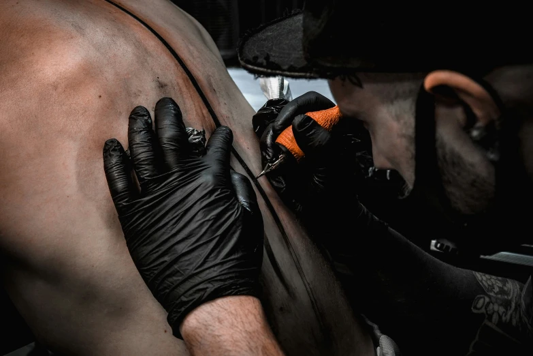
Input: Determine whether the cap brim is positioned farther from the camera than the spot at pixel (x=370, y=28). Answer yes or no.
Output: Yes
Input: distance from camera to the black latex glove at (x=185, y=213), in inches? Digits only.
Output: 20.7
Input: Is the spot at pixel (x=528, y=180) further away from the camera than the spot at pixel (x=211, y=164)? Answer yes or no.
Output: No
